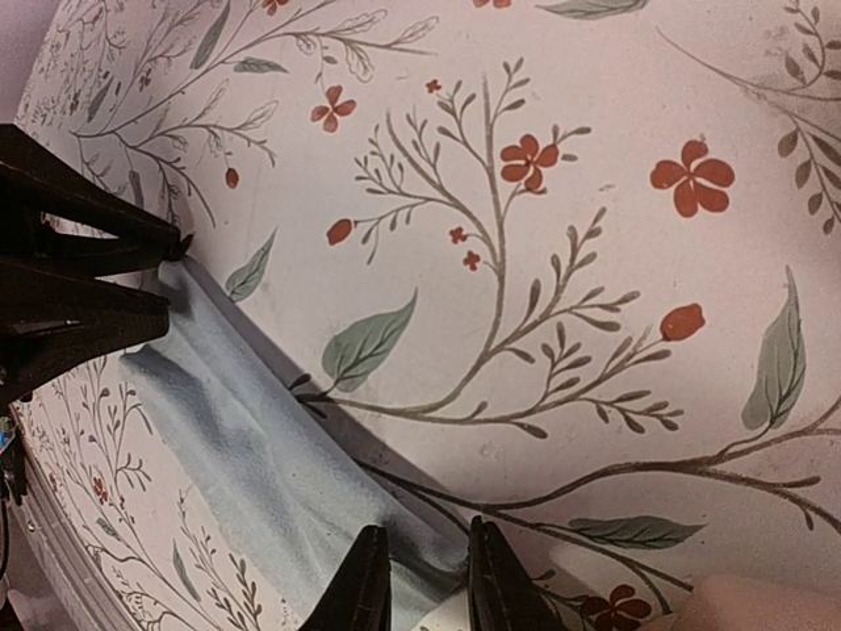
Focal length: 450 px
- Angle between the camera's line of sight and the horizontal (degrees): 65
